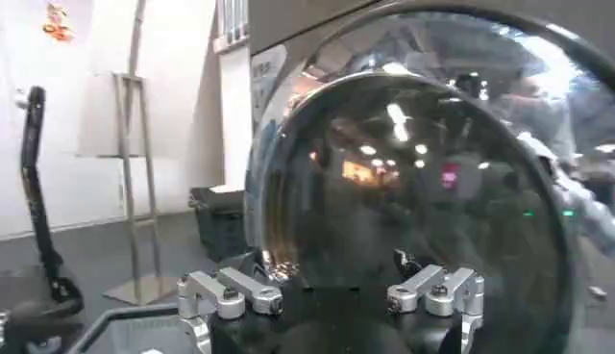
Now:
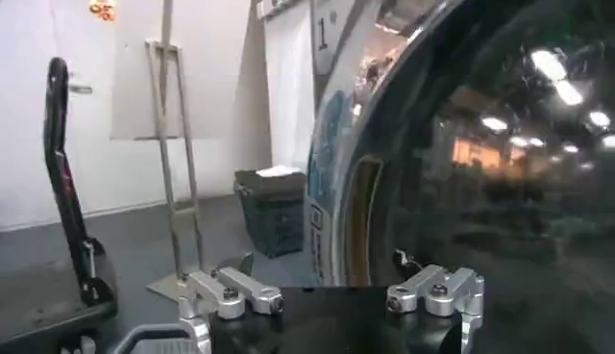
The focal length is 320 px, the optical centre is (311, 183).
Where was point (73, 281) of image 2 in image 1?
[38, 283]
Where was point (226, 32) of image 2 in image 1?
[185, 65]
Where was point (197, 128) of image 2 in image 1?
[158, 148]
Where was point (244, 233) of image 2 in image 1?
[198, 246]
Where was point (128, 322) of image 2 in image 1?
[87, 323]
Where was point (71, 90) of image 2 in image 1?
[19, 107]
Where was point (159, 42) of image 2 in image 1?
[126, 74]
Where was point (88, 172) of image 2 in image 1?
hidden
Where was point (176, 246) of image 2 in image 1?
[134, 254]
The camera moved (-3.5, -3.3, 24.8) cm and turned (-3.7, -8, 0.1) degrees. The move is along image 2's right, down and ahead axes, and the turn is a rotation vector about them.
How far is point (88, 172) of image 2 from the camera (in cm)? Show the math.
Same point in image 1: hidden, so can't triangulate
Depth by eye: about 265.1 cm
